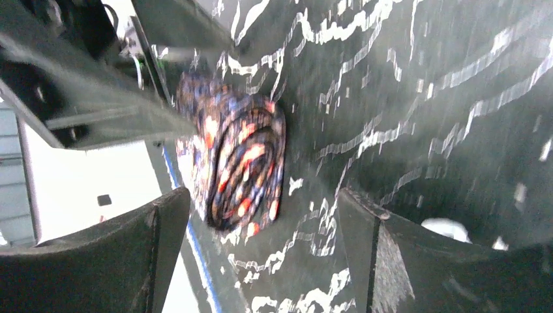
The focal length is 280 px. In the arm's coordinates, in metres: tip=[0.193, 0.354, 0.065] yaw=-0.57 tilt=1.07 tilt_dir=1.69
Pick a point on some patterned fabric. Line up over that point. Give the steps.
Patterned fabric: pixel (233, 156)
Going straight down, the gripper lands at: (323, 179)
Gap right in the image ≈ -0.043 m
Gap up in the image ≈ 0.015 m
Image right, in the arm's axes = (cos(yaw), sin(yaw)) = (cos(-0.57), sin(-0.57)) = (0.842, -0.540)
Image up, in the arm's axes = (-sin(yaw), cos(yaw)) = (0.540, 0.842)
Move = gap right * image right + gap up * image up = -0.043 * (0.842, -0.540) + 0.015 * (0.540, 0.842) = (-0.028, 0.036) m
New position = tip + move = (0.193, 0.354) + (-0.028, 0.036) = (0.165, 0.390) m
Distance to move = sqrt((-0.028)^2 + 0.036^2) = 0.046 m
Lined up before moving (within 0.02 m)? 0.046 >= 0.02, so no
